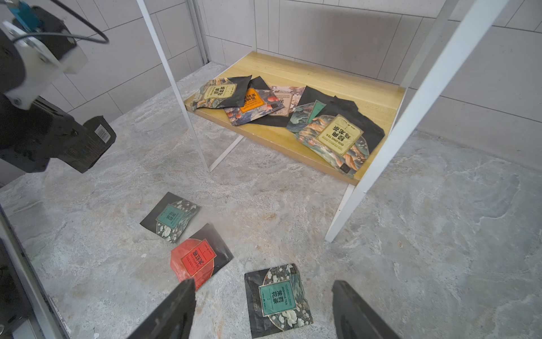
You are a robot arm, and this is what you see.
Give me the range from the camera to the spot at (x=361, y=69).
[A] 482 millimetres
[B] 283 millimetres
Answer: A
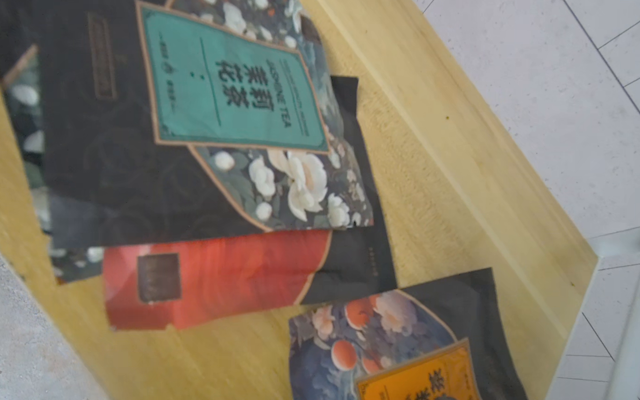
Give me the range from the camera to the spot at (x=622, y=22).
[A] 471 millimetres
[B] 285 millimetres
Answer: B
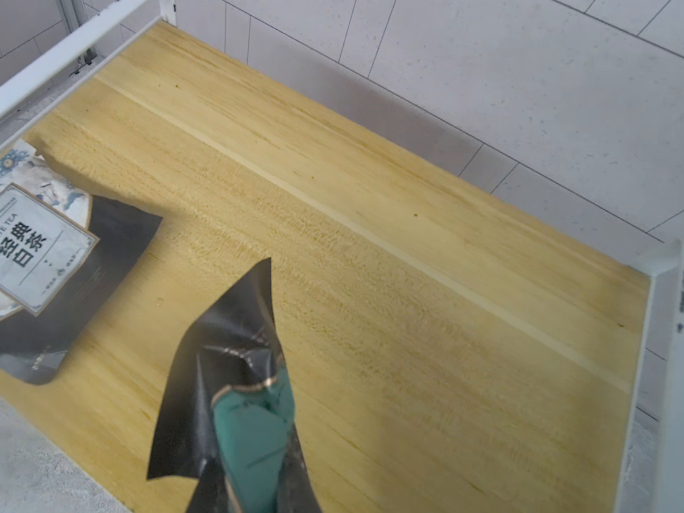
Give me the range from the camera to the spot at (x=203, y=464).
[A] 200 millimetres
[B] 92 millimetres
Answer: B
